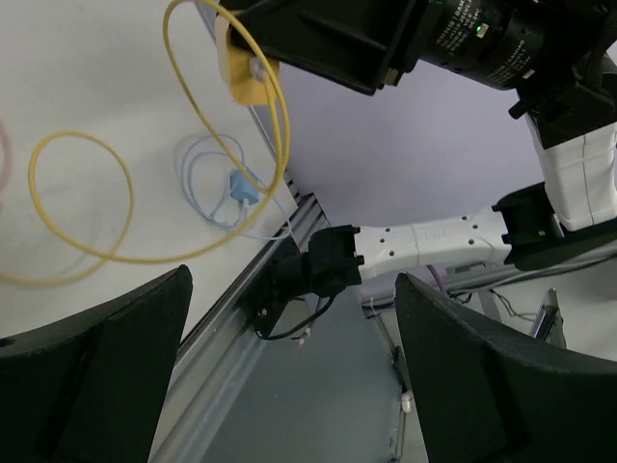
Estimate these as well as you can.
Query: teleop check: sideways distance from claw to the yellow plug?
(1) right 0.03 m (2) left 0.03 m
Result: (2)
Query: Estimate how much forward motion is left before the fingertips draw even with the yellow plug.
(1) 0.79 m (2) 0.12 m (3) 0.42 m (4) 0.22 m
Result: (2)
